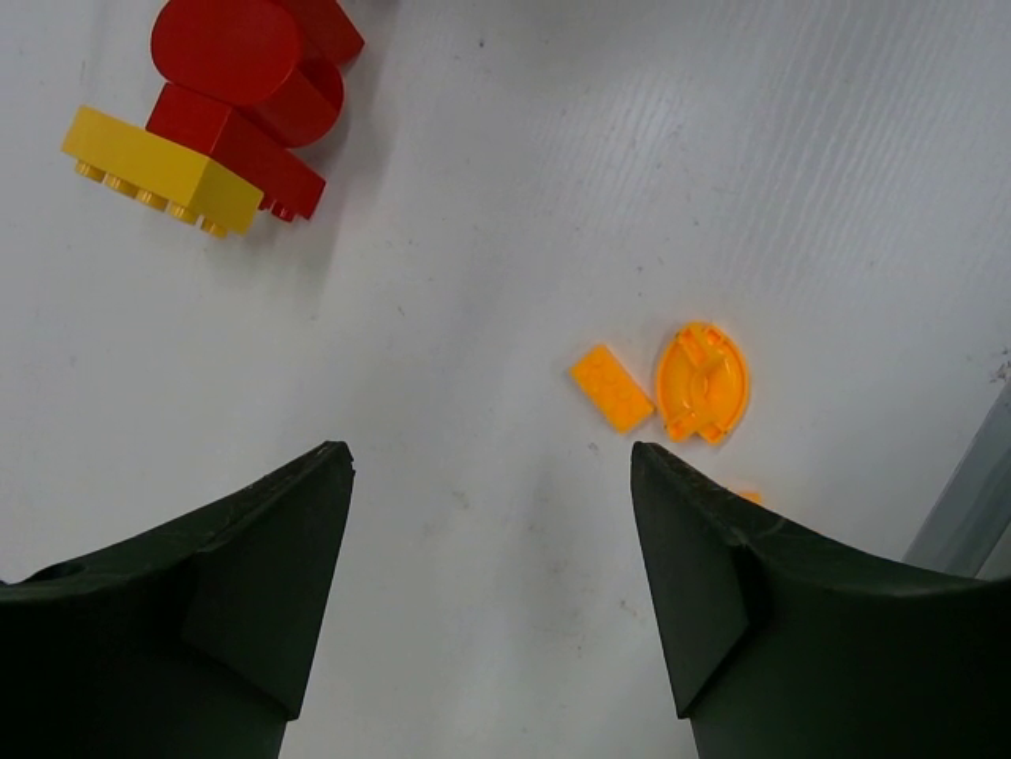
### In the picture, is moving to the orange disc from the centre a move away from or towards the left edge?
away from

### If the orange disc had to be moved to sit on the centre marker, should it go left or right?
left

